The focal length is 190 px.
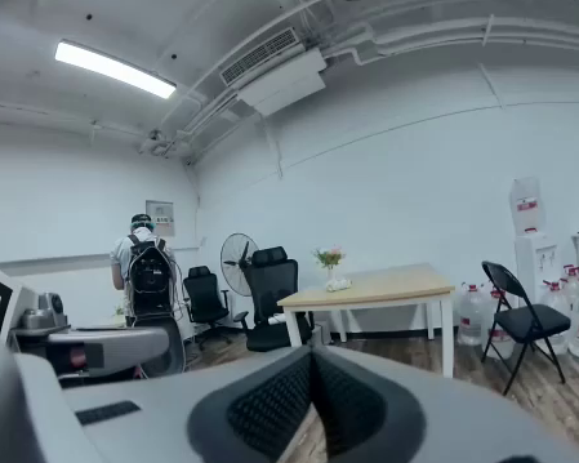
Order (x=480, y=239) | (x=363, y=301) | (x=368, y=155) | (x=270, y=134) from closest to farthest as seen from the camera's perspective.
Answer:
(x=363, y=301)
(x=480, y=239)
(x=368, y=155)
(x=270, y=134)

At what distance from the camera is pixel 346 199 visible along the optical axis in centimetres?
195.7

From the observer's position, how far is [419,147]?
1572 millimetres

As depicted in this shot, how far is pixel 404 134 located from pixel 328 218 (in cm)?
117.8

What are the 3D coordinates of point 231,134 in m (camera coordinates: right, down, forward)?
(-0.930, -1.521, 2.937)

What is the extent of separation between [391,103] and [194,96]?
7.736 feet

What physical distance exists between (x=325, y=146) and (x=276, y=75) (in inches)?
36.13

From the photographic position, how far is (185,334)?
2570 millimetres

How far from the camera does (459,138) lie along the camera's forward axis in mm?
1360

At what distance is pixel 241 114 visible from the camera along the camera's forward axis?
2.709 metres

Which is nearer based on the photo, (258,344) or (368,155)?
(258,344)

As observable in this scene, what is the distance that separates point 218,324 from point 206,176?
98.33 inches

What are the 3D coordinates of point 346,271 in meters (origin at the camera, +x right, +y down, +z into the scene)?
(0.583, 0.412, 1.916)

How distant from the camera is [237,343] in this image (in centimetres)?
232.8

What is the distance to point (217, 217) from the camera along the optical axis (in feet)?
9.968

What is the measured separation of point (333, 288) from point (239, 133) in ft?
9.104

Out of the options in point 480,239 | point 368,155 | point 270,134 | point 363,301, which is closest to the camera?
point 363,301

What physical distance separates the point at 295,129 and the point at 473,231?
227.2 centimetres

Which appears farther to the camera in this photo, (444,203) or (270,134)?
(270,134)

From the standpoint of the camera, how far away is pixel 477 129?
1255 millimetres

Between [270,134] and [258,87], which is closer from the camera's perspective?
[258,87]

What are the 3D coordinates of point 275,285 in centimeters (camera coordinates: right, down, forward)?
(-14.2, 51.1, 180.5)

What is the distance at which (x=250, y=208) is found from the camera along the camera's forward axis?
8.739 feet
